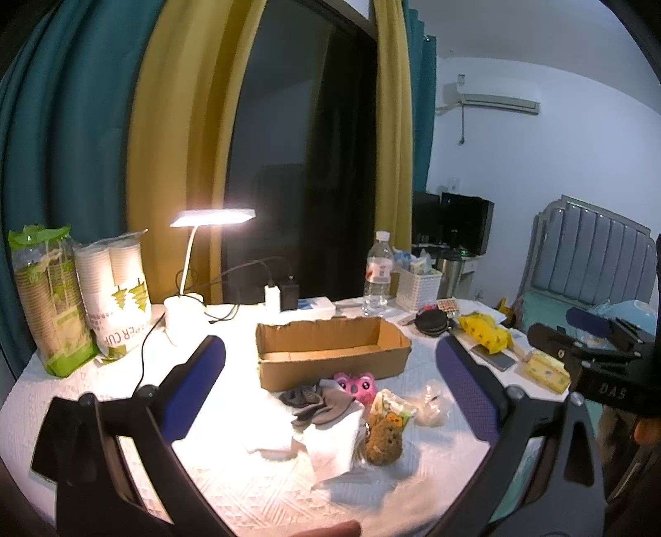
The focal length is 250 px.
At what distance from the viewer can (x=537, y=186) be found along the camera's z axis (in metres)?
1.535

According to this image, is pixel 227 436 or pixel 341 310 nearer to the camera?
pixel 227 436

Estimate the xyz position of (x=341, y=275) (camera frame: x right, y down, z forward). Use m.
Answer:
(0.068, 0.045, 1.372)

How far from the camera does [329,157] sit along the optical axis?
3.761ft

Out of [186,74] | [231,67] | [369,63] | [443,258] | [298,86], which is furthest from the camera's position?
[369,63]

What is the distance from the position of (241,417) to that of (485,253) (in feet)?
6.932

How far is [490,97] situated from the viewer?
5.053 ft

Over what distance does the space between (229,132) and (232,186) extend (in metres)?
0.295

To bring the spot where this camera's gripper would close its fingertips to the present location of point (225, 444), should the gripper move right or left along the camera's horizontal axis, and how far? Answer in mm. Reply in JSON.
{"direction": "left", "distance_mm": 135}

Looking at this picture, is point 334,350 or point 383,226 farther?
point 383,226

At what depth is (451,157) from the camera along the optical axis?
2019mm

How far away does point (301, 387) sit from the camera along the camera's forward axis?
1.176 feet

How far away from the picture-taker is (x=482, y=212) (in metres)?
1.685

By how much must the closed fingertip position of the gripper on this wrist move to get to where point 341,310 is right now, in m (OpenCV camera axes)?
(0.036, 0.084, 0.547)

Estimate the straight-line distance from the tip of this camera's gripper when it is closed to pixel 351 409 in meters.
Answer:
0.246

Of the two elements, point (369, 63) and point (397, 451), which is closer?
point (397, 451)

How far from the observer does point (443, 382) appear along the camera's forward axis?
1.334ft

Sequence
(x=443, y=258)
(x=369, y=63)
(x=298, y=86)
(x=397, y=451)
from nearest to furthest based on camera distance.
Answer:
(x=397, y=451) → (x=443, y=258) → (x=298, y=86) → (x=369, y=63)

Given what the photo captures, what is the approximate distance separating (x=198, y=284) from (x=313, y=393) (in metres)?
0.539

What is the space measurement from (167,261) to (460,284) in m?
2.041

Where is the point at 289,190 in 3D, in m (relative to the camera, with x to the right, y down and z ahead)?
(-0.165, -0.328, 1.042)

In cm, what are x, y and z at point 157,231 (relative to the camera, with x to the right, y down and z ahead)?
(-43.1, -8.8, 52.8)

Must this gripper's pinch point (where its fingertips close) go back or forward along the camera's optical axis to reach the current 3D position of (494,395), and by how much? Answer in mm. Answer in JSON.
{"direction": "back", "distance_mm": 67}

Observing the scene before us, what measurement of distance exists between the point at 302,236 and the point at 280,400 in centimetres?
87.3

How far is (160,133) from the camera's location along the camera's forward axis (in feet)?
1.455

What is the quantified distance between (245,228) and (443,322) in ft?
2.523

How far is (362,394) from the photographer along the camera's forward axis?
1.136 ft
